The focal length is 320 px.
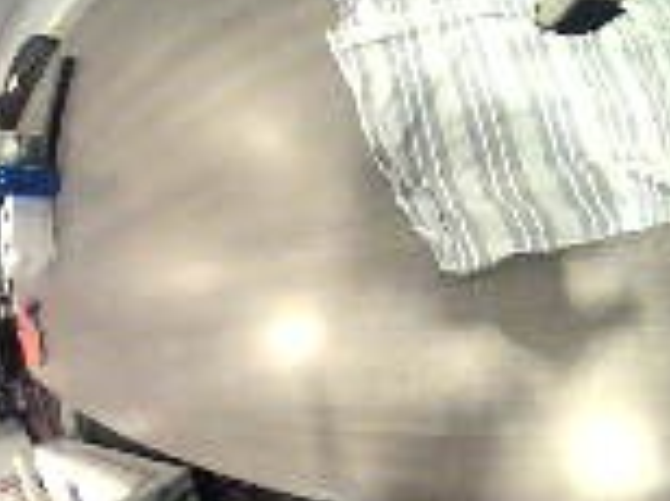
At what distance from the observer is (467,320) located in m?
0.272

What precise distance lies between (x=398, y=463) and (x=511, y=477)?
0.371ft

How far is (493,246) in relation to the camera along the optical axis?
0.255 m

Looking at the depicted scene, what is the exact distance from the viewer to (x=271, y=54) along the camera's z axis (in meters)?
0.386

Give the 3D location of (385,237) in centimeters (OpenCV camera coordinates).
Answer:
(4.6, -1.3, 31.0)

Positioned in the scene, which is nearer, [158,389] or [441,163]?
[441,163]

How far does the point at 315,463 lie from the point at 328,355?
134mm

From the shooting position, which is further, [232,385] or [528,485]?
[232,385]

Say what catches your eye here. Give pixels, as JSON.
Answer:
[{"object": "shirt", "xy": [563, 80]}]

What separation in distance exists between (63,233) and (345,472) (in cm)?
76.6

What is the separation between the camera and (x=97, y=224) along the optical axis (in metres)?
0.534

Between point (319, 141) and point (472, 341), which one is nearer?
point (472, 341)

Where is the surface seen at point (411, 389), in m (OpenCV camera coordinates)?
(0.074, 0.127, 0.284)

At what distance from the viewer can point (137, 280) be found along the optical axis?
466 mm

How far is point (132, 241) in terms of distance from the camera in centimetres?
47.7

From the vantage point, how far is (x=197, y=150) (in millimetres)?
424

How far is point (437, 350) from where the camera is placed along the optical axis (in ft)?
0.917

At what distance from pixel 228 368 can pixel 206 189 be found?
0.762 ft
